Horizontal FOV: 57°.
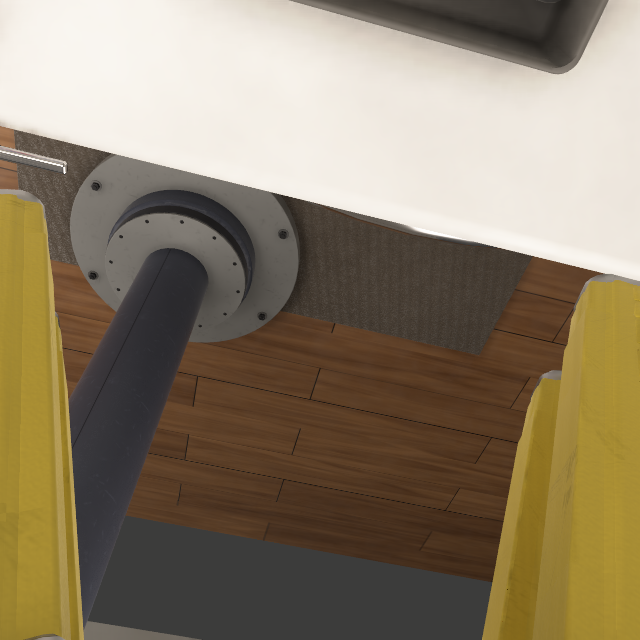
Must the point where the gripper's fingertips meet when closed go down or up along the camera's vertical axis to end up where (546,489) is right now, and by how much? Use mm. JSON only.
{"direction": "down", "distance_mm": 38}

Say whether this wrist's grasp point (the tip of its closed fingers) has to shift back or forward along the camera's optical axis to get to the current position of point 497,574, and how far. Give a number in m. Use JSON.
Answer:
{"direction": "back", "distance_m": 0.033}

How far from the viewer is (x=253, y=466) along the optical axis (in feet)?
6.346

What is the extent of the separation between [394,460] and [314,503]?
0.356 meters

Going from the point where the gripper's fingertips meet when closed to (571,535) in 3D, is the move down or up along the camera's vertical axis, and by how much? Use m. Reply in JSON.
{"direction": "down", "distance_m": 0.031}

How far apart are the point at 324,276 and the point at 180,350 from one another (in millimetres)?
471

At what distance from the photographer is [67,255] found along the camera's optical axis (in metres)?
1.460

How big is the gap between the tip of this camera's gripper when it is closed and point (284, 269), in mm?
1268

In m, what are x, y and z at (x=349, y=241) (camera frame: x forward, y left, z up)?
(1.394, -0.070, 0.186)

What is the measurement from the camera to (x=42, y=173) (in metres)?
1.329

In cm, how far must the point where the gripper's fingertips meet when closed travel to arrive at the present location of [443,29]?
22.3

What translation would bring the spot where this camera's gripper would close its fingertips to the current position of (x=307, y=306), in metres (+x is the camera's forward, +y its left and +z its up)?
(1.370, 0.030, 0.032)

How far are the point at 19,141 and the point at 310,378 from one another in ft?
3.044

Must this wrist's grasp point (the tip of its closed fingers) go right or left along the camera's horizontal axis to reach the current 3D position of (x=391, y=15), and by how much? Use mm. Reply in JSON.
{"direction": "right", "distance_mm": 38}

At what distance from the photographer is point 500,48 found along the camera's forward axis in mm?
298

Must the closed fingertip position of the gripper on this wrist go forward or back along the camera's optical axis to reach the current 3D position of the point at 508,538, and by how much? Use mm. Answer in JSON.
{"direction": "back", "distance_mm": 31}

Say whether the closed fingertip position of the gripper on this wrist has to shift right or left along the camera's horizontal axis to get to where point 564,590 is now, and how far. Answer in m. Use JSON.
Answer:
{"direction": "right", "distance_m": 0.031}

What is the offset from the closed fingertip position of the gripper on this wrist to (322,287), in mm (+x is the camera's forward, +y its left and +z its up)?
(1331, -8, 79)

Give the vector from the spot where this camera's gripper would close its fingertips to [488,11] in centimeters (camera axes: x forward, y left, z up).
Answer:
(18.5, -9.7, 17.1)

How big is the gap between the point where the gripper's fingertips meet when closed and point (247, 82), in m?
0.268
